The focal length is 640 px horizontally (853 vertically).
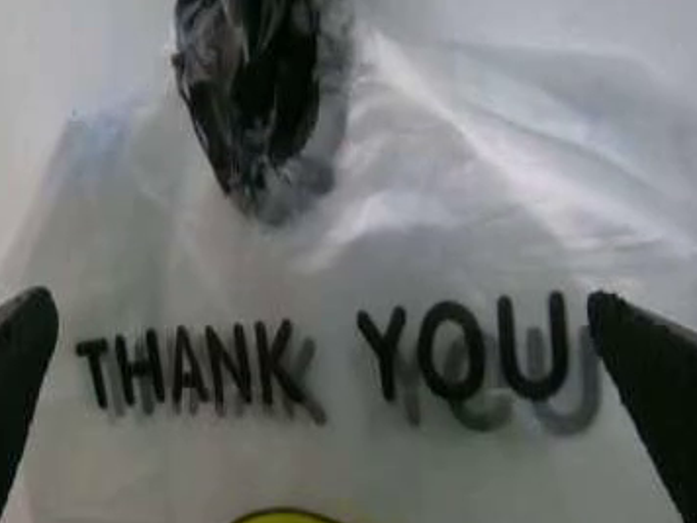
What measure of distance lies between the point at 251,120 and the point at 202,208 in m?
0.044

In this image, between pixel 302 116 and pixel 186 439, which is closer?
pixel 302 116

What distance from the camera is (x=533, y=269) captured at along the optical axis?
24.7cm

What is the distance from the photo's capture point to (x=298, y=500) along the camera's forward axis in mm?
294

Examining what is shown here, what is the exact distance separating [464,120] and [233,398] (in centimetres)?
14.1

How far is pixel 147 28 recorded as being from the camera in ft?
1.046

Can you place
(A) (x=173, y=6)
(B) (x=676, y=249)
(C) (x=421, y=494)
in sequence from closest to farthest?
(B) (x=676, y=249)
(C) (x=421, y=494)
(A) (x=173, y=6)

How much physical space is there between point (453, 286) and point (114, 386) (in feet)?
0.595

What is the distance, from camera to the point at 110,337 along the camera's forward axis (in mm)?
318

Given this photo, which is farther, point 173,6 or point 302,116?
point 173,6

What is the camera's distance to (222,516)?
31.2cm

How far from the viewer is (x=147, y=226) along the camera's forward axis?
0.307 metres

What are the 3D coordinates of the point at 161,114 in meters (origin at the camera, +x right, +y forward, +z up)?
(-0.091, 0.299, 0.053)

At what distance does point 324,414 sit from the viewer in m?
0.283

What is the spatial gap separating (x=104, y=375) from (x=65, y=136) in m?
0.102

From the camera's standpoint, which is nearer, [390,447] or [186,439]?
[390,447]

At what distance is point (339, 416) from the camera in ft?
0.921

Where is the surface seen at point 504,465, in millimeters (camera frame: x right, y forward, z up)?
(59, 256, -60)

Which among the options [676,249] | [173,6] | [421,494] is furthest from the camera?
[173,6]

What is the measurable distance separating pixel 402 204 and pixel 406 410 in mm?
64

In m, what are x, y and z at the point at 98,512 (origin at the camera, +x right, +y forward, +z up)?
(-0.140, 0.335, -0.105)

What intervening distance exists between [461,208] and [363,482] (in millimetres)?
98

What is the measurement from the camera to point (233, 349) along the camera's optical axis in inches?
11.69
